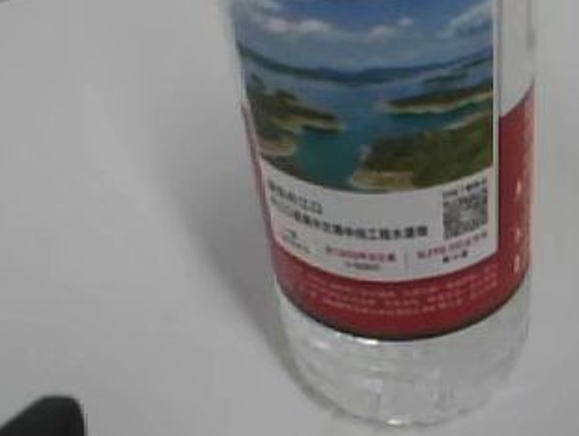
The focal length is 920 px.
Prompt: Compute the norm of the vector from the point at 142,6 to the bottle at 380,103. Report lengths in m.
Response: 0.283

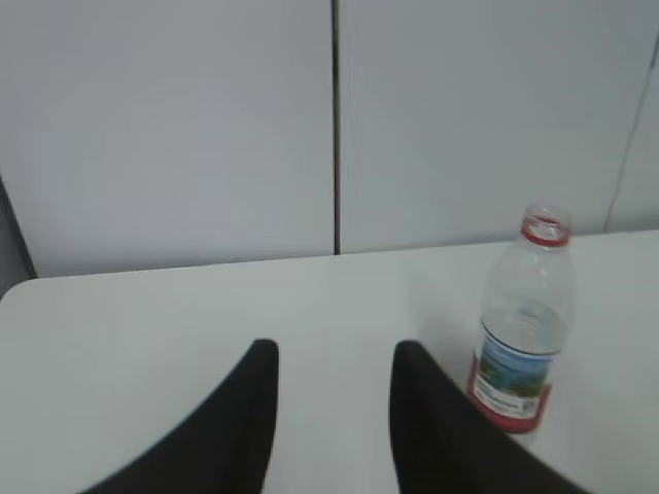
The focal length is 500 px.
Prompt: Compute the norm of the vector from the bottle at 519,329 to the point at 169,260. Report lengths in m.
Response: 0.466

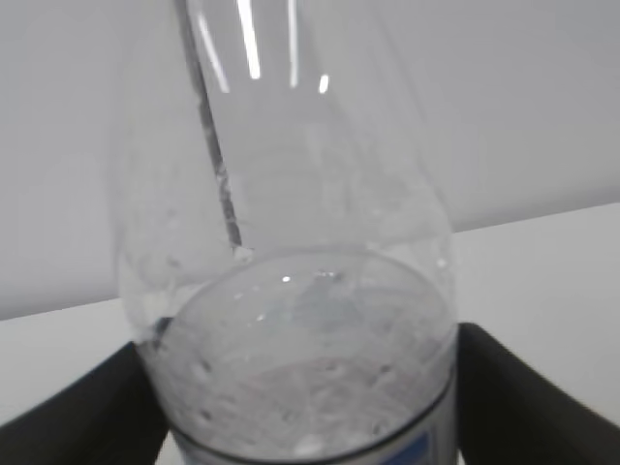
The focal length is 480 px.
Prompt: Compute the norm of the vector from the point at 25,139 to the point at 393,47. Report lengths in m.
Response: 0.250

